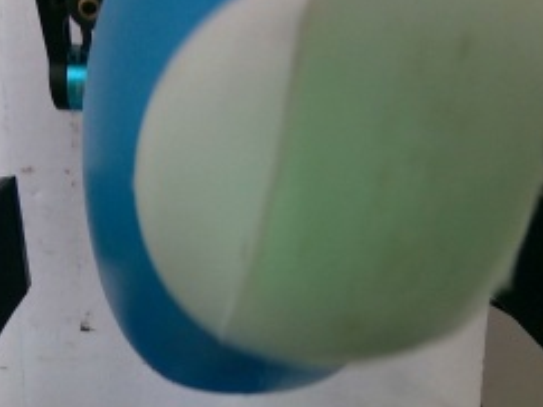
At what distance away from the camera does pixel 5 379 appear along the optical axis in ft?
0.941

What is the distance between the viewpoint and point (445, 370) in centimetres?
33.4

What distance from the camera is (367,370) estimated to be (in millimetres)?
324

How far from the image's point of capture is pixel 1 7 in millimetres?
254

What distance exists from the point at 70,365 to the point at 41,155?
131 mm

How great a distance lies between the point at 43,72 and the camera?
0.263 m

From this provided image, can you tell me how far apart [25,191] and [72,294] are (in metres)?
0.068

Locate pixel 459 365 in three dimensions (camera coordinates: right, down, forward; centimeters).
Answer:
(12.0, 10.5, 33.5)

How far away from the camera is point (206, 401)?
1.016 feet

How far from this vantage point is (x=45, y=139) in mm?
269

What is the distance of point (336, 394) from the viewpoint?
12.76 inches

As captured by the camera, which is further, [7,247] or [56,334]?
[56,334]

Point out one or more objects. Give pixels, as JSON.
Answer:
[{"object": "cap", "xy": [365, 164]}]

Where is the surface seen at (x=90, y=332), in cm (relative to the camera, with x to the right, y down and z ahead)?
(-11.2, 7.9, 29.1)

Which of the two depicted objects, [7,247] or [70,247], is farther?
[70,247]

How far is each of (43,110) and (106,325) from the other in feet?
0.443

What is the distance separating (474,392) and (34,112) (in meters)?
0.330
